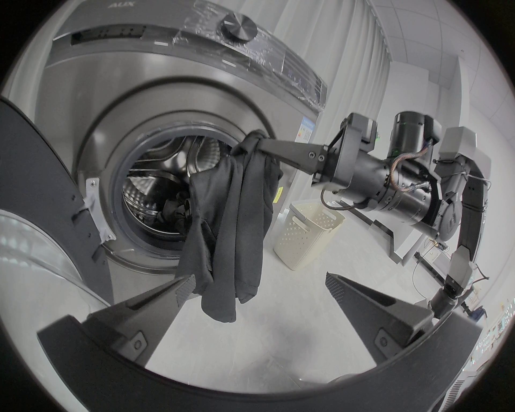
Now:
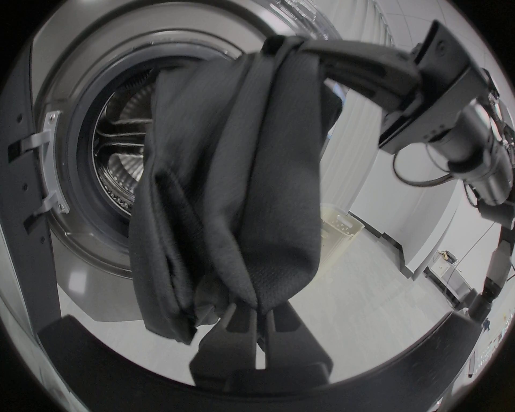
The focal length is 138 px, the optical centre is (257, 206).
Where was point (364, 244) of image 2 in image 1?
[354, 232]
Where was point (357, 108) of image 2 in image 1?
[344, 104]
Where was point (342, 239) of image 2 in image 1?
[321, 232]
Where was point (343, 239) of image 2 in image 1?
[323, 232]
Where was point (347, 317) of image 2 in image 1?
[332, 298]
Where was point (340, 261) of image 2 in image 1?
[328, 248]
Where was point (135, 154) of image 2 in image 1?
[144, 176]
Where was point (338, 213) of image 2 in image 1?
[323, 207]
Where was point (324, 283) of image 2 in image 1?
[312, 269]
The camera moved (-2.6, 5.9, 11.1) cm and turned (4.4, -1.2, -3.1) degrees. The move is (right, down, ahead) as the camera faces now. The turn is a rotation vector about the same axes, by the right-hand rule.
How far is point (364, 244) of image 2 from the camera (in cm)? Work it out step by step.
Same point in image 1: (354, 232)
Lens distortion: too large to triangulate
Depth ~ 135.7 cm
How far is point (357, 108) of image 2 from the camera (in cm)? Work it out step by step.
Same point in image 1: (344, 104)
Lens distortion: too large to triangulate
Depth ~ 88.8 cm
